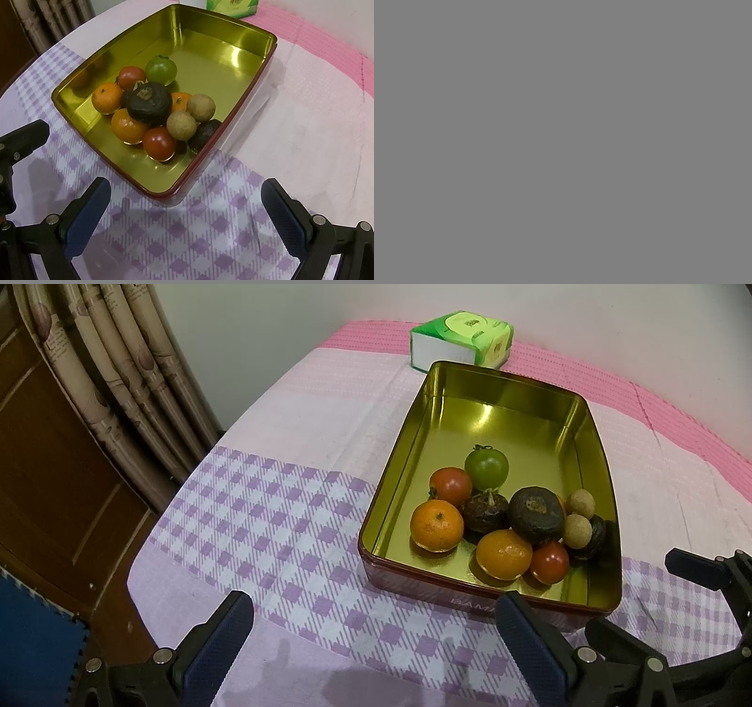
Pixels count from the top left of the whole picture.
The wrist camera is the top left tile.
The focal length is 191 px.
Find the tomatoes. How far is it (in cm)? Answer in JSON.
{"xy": [160, 142], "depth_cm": 16.5}
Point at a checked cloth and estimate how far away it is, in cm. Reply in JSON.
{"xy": [184, 255], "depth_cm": 13.6}
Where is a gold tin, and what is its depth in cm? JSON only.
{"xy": [216, 54], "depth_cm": 25.8}
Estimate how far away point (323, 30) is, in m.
0.306
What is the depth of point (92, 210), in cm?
8.1
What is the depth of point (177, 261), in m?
0.133
